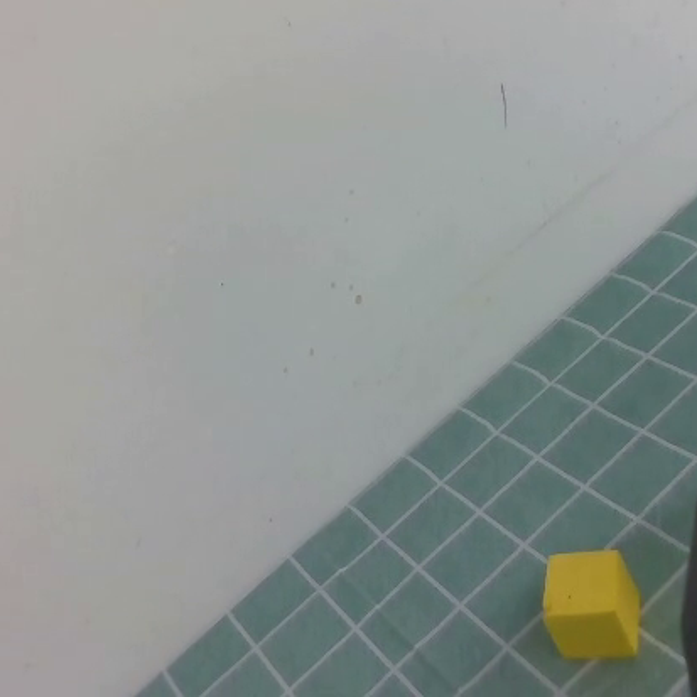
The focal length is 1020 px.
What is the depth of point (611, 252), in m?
0.737
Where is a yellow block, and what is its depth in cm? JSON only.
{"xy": [589, 591], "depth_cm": 48.5}
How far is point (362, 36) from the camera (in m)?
0.583
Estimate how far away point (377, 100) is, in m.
0.600
